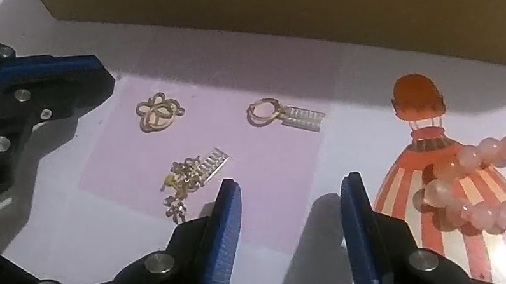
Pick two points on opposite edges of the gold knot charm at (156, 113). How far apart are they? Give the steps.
Actual size ≈ 2.0 cm
Edge pixels: (139, 123), (178, 101)
Size in pixels = √((178 − 139)² + (123 − 101)²) = 45 px
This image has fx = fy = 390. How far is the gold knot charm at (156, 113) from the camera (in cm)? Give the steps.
Distance from the camera = focal length × actual size ÷ size in pixels = 390 × 2.0 ÷ 45 = 17.3 cm
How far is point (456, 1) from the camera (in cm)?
13.3
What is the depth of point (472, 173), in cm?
12.6
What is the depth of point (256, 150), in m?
0.149
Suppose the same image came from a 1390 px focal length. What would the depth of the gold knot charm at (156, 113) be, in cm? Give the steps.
Distance from the camera = focal length × actual size ÷ size in pixels = 1390 × 2.0 ÷ 45 = 61.8 cm
